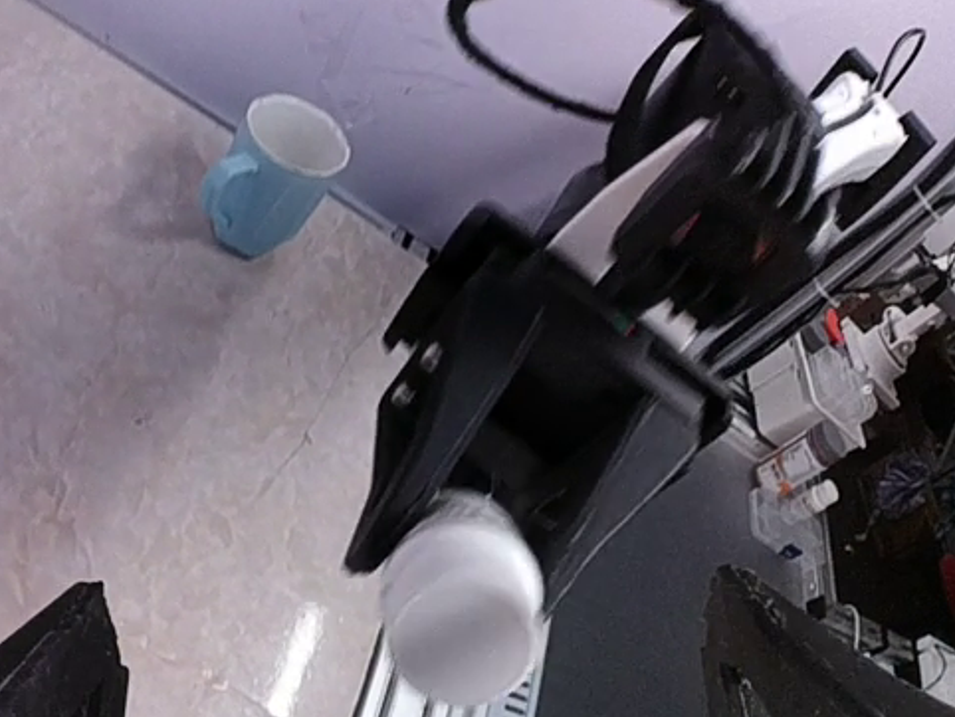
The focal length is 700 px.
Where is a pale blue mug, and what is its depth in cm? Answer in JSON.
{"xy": [262, 193], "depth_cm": 48.5}
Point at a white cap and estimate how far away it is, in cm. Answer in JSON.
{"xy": [464, 589], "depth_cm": 11.2}
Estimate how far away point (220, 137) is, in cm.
62.3
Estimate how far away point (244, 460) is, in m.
0.441
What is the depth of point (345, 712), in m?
0.366
